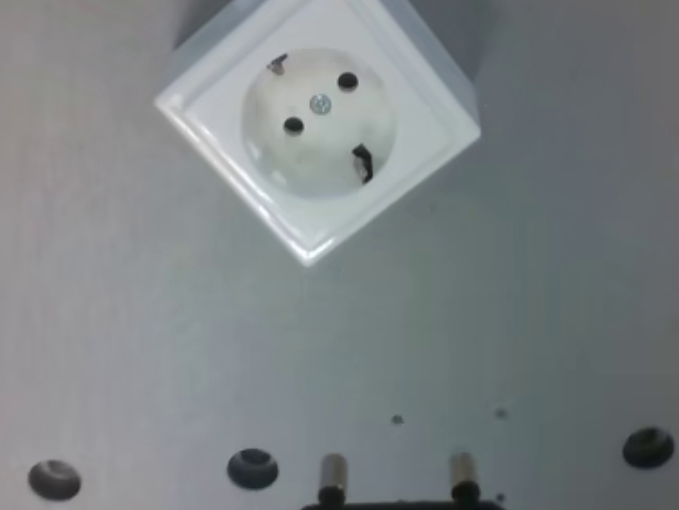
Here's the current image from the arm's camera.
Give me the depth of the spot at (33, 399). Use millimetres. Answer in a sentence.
Looking through the camera, the spot at (33, 399) is about 384 mm away.

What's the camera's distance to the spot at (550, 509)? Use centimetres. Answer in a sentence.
Relative to the camera, the spot at (550, 509) sits at a depth of 39.8 cm.

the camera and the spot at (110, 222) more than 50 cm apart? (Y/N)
N

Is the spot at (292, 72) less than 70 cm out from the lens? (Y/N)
Y

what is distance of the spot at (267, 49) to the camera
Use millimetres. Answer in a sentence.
Seen from the camera, the spot at (267, 49) lies at a depth of 275 mm.

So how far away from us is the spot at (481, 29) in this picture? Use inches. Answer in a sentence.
The spot at (481, 29) lies at roughly 12.7 in from the camera.

